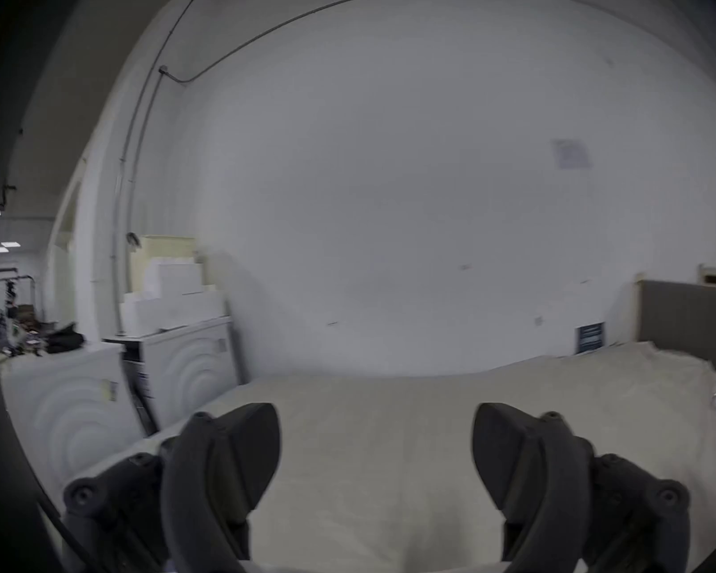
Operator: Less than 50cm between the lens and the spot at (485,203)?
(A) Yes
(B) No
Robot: (B)
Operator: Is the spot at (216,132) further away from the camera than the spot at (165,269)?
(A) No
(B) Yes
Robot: (B)
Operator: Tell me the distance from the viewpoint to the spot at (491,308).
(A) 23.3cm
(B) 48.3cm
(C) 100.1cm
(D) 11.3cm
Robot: (C)
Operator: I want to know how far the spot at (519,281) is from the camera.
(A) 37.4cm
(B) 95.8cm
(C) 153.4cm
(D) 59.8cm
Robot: (B)
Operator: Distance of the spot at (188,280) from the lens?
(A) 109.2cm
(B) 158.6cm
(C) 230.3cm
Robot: (A)
